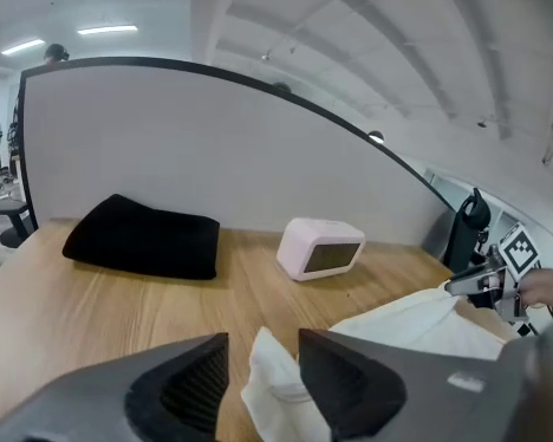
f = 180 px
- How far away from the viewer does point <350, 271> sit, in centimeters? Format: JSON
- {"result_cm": 31.0}
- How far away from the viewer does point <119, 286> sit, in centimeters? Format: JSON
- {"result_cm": 13.2}
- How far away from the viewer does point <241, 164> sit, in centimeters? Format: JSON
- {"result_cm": 28.0}
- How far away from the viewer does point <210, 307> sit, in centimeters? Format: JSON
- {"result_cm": 15.3}
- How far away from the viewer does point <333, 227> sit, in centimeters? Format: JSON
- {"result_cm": 25.0}
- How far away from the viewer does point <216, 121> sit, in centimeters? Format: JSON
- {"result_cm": 23.7}
